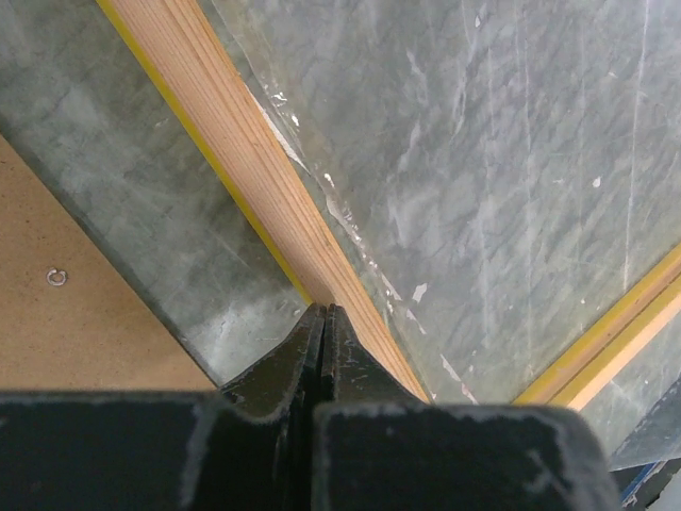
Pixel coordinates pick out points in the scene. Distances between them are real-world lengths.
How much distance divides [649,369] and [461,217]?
23.6cm

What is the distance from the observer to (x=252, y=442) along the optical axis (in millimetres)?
42

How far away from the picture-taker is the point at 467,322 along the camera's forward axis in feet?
0.705

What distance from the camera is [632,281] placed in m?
0.273

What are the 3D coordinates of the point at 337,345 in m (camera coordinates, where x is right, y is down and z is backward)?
(-0.001, 0.020, -0.104)

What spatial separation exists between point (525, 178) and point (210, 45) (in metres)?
0.142

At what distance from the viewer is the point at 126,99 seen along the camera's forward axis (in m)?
0.123

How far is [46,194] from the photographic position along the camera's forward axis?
0.118m

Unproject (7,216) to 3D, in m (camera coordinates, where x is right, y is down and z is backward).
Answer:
(-0.084, -0.010, -0.116)

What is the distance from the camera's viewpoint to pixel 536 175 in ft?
0.670

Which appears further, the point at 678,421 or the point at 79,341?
the point at 678,421

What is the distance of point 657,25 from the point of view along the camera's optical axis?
209 mm

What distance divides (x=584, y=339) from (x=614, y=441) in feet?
0.419

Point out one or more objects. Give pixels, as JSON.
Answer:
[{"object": "scratched clear sheet", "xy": [535, 160]}]

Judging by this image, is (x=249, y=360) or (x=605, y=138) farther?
(x=605, y=138)

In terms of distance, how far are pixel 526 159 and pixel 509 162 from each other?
10 millimetres

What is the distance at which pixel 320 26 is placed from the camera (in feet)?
0.460

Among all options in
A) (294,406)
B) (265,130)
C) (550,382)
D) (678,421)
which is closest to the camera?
(294,406)
